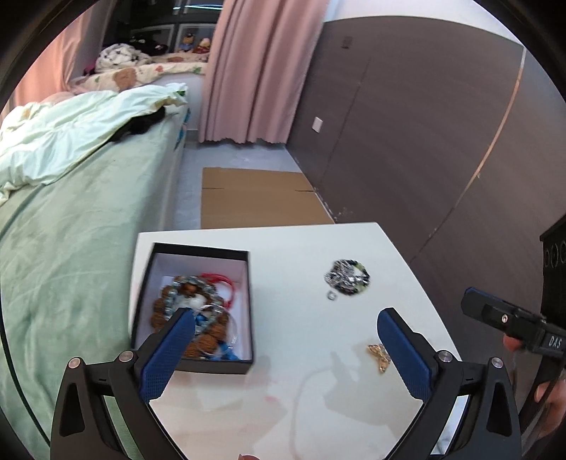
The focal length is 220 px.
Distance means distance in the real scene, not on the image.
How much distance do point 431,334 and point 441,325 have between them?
0.04 meters

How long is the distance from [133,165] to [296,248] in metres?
0.41

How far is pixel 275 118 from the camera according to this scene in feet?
4.68

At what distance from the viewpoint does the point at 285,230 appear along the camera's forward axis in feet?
1.15

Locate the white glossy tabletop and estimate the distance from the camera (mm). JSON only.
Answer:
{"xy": [301, 406], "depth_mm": 178}

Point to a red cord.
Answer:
(230, 286)

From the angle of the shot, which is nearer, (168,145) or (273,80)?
(168,145)

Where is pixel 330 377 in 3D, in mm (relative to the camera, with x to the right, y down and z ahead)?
(52, 145, 207)

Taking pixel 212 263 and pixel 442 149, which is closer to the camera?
pixel 212 263

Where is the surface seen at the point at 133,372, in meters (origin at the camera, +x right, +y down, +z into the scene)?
(-0.054, 0.045, 0.053)

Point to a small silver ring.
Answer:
(331, 295)

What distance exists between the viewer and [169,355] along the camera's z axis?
2.87 inches

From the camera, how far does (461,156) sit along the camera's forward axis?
1.544 feet

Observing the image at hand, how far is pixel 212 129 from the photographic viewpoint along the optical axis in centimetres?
135.5

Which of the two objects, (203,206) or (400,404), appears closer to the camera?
(400,404)

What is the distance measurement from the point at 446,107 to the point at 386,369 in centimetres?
79.4

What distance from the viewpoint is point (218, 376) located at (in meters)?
0.18

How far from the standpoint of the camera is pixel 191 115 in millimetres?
1252

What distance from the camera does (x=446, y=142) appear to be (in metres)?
0.51

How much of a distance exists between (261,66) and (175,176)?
1.02 meters
